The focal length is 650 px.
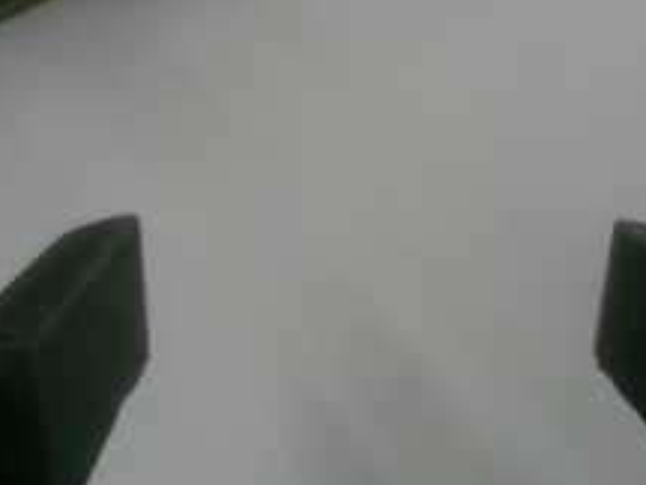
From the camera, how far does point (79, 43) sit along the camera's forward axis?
0.313 m

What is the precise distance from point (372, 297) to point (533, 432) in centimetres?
6.3

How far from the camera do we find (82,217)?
0.804 feet

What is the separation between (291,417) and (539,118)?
0.152 meters

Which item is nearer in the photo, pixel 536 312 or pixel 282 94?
pixel 536 312

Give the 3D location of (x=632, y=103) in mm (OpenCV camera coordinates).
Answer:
(122, -55, 255)

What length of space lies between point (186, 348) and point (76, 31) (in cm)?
19.6

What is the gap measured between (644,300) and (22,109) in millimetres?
276

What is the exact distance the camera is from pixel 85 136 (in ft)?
0.894

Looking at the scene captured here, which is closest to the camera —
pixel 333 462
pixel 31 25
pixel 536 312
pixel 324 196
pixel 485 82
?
pixel 333 462

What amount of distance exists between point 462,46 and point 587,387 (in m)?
0.161

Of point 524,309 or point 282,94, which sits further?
point 282,94

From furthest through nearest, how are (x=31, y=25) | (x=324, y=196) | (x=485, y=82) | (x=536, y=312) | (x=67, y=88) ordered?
(x=31, y=25), (x=67, y=88), (x=485, y=82), (x=324, y=196), (x=536, y=312)

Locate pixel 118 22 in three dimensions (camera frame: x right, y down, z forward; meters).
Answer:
(-0.103, -0.111, 0.321)

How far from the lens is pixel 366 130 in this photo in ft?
0.852

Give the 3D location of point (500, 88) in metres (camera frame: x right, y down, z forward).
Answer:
(0.074, -0.064, 0.268)

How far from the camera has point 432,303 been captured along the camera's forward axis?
0.210 meters

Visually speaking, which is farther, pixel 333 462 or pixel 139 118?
pixel 139 118

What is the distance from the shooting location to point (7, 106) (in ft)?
0.947

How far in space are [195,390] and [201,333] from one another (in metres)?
0.019

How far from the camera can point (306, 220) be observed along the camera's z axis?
23.5cm

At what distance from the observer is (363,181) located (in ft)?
0.800

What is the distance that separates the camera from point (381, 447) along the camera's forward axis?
0.185 meters
